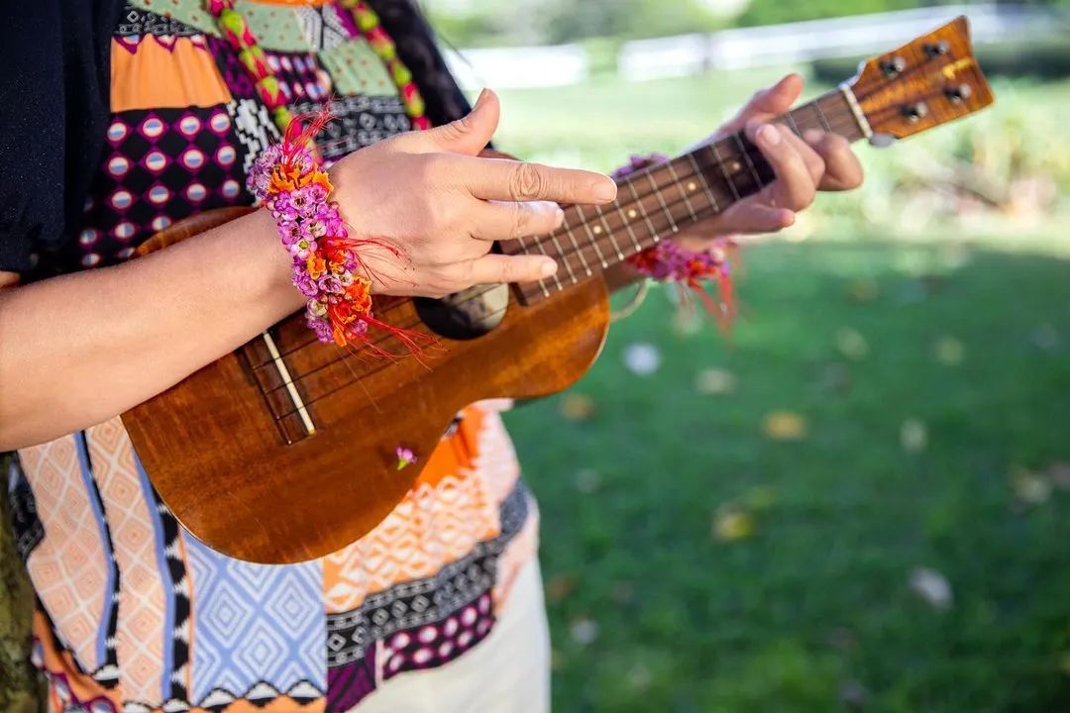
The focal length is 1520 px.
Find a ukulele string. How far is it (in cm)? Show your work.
Location: (467, 300)
Edge pixels: (269, 390), (852, 117)
Apparent size = sqrt((852 - 269)**2 + (390 - 117)**2) = 644 px
Real size ~ 34.0 cm
Depth = focal length * real size / apparent size = 1520 * 34.0 / 644 = 80.2 cm
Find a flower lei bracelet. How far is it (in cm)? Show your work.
Location: (319, 241)
Edge pixels: (286, 127), (374, 354)
Apparent size = sqrt((374 - 286)**2 + (354 - 127)**2) = 243 px
Real size ~ 11.4 cm
Depth = focal length * real size / apparent size = 1520 * 11.4 / 243 = 71.3 cm
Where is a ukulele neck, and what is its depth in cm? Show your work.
Location: (671, 199)
Edge pixels: (520, 285), (854, 103)
Apparent size = sqrt((854 - 520)**2 + (285 - 103)**2) = 380 px
Real size ~ 23.0 cm
Depth = focal length * real size / apparent size = 1520 * 23.0 / 380 = 92.0 cm
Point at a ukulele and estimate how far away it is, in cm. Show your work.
Location: (353, 415)
Edge pixels: (173, 505), (970, 50)
Apparent size = sqrt((970 - 173)**2 + (505 - 50)**2) = 918 px
Real size ~ 50.3 cm
Depth = focal length * real size / apparent size = 1520 * 50.3 / 918 = 83.3 cm
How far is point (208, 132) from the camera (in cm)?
77.5
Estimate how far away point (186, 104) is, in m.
0.768
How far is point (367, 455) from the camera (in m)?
0.821
